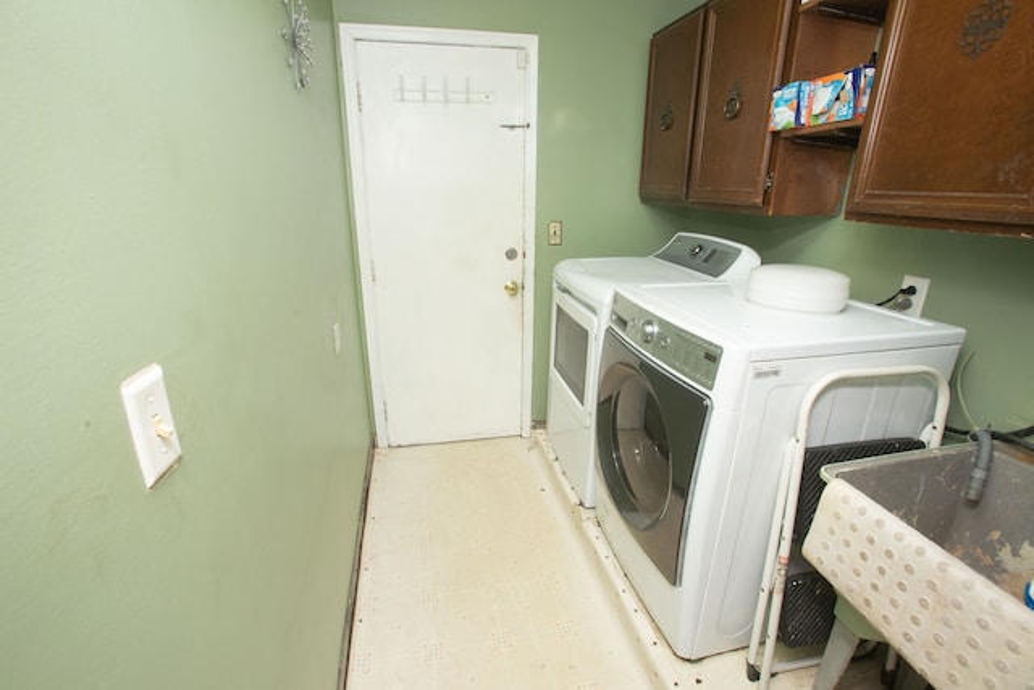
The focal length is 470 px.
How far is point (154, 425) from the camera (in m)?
0.509
